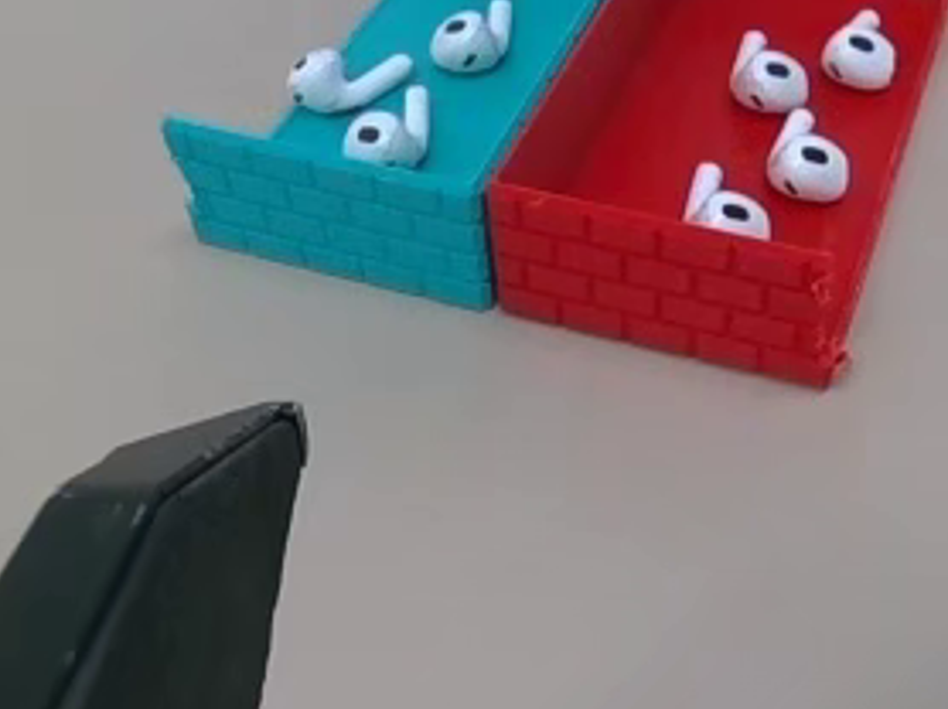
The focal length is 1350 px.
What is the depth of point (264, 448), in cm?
9.3
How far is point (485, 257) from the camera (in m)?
0.269
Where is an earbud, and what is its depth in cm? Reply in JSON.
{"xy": [322, 86], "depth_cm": 31.1}
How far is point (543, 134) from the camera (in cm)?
28.1
